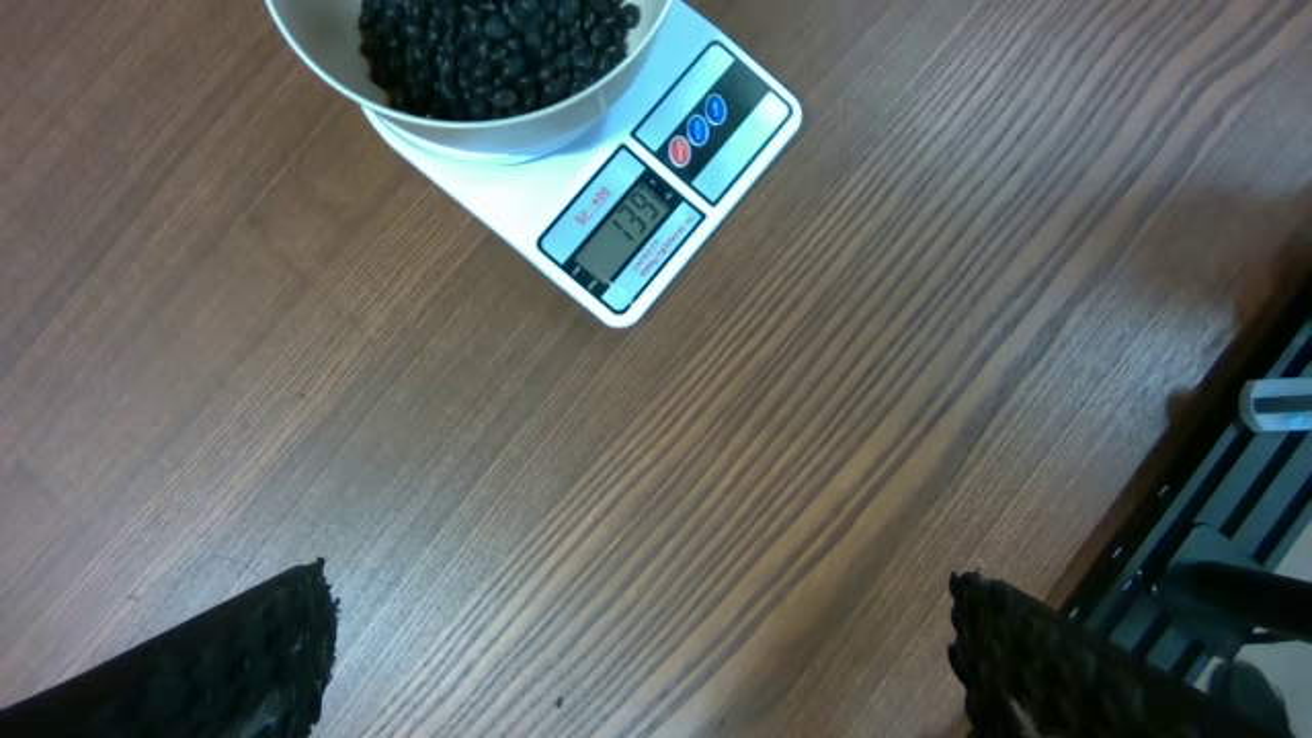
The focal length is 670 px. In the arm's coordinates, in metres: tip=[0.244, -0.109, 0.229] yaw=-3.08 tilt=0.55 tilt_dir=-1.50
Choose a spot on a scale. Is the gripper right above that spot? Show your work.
Scale: at (607, 208)
Spot straight below the gripper: (660, 484)
Gap right in the picture ≈ -0.027 m
Gap up in the picture ≈ 0.135 m
Picture right, in the arm's axes = (cos(yaw), sin(yaw)) = (cos(-3.08), sin(-3.08)) = (-0.998, -0.062)
Picture up, in the arm's axes = (-sin(yaw), cos(yaw)) = (0.062, -0.998)
Move = gap right · picture right + gap up · picture up = -0.027 · (-0.998, -0.062) + 0.135 · (0.062, -0.998) = (0.035, -0.133) m
Goal = tip + move = (0.244, -0.109) + (0.035, -0.133) = (0.279, -0.242) m
Distance to move = √(0.035² + (-0.133)²) = 0.138 m
Lined up (within 0.02 m)? 0.138 ≥ 0.02, so no
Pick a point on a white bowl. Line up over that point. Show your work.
White bowl: at (476, 136)
Spot straight below the gripper: (660, 484)
Gap right in the picture ≈ -0.073 m
Gap up in the picture ≈ 0.141 m
Picture right, in the arm's axes = (cos(yaw), sin(yaw)) = (cos(-3.08), sin(-3.08)) = (-0.998, -0.062)
Picture up, in the arm's axes = (-sin(yaw), cos(yaw)) = (0.062, -0.998)
Move = gap right · picture right + gap up · picture up = -0.073 · (-0.998, -0.062) + 0.141 · (0.062, -0.998) = (0.082, -0.136) m
Goal = tip + move = (0.244, -0.109) + (0.082, -0.136) = (0.326, -0.245) m
Distance to move = √(0.082² + (-0.136)²) = 0.159 m
Lined up already (within 0.02 m)? 0.159 ≥ 0.02, so no
